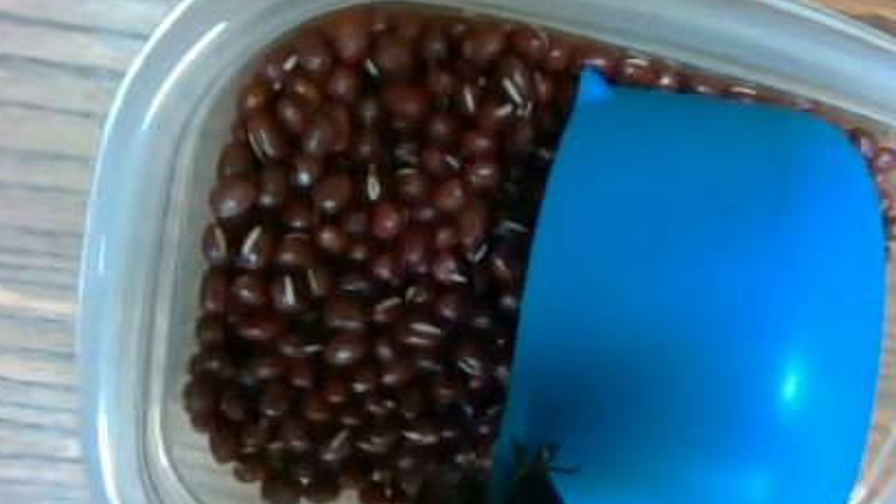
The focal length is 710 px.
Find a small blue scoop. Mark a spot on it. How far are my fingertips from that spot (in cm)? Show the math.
Where the fingertips would meet: at (503, 501), depth ~ 9.5 cm
Small blue scoop: at (697, 345), depth ~ 9.5 cm
Ahead = object depth - fingertip depth = 9.5 - 9.5 = 0.0 cm
Right of the fingertips ~ 2.6 cm
Down from the fingertips ~ -2.1 cm
Straight-line distance = sqrt(ahead**2 + right**2 + down**2) = sqrt(0.0**2 + 2.6**2 + (-2.1)**2) = 3.3 cm
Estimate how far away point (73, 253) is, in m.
0.158
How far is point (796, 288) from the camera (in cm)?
9.6
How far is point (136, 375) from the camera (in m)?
0.103
